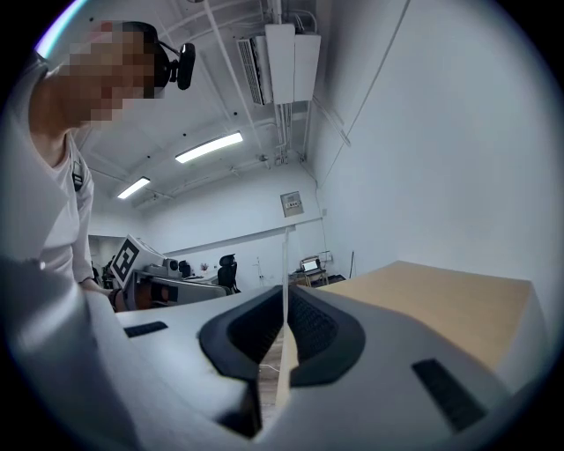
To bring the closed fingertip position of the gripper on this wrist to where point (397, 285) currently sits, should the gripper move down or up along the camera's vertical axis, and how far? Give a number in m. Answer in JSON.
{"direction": "down", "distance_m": 0.315}

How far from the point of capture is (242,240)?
309.9 centimetres

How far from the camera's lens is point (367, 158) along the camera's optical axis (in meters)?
1.063

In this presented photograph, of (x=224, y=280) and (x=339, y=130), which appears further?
(x=224, y=280)

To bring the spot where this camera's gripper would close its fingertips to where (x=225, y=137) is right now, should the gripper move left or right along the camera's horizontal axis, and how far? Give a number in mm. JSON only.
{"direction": "left", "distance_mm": 882}

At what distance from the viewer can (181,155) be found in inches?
66.07

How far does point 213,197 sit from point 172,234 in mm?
1732

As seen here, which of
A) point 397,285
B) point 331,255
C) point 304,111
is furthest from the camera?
point 331,255

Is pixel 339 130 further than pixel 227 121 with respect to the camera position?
No

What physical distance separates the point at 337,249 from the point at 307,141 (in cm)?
228.1

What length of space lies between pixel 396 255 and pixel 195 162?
12.558 ft

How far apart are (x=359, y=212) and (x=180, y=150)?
340.0 centimetres

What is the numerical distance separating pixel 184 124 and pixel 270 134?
1.608 metres

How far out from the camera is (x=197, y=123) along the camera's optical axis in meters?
1.750

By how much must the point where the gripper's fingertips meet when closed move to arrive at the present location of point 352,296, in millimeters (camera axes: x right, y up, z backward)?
(397, -380, -571)

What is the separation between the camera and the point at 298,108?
5.976 ft

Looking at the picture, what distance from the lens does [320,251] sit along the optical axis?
2.966 meters

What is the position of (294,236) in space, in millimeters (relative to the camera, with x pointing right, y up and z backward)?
(207, -313, -3025)

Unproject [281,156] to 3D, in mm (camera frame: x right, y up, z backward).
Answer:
(-94, 1503, -2817)

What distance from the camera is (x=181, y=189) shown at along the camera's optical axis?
3.045m

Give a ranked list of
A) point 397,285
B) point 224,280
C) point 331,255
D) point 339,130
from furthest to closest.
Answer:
point 331,255
point 224,280
point 339,130
point 397,285

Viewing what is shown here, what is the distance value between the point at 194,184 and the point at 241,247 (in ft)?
6.888

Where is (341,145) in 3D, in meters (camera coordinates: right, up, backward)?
(0.683, 0.947, -1.430)

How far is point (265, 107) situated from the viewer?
1.789 meters

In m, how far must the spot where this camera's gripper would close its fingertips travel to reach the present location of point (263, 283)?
3.259

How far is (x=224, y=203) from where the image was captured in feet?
10.234

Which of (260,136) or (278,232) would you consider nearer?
(260,136)
